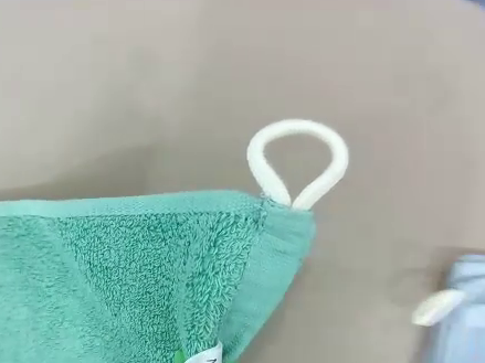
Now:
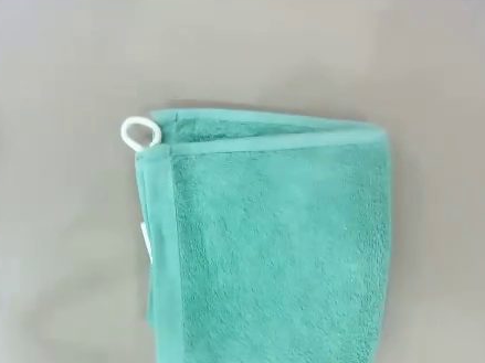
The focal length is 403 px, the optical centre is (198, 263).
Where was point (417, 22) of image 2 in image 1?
[147, 40]
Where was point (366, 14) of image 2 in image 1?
[79, 45]
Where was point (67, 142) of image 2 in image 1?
out of view
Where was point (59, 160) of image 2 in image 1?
out of view
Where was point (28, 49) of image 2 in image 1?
out of view
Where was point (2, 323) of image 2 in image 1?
out of view
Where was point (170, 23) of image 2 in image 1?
out of view
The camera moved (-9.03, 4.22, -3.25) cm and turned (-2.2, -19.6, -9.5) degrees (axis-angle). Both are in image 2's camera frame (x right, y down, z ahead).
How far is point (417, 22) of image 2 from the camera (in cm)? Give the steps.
Same point in image 1: (147, 40)
Lens distortion: too large to triangulate
Depth ≈ 20.5 cm
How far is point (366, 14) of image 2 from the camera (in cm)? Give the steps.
Same point in image 1: (79, 45)
Lens distortion: too large to triangulate
Depth ≈ 21.5 cm
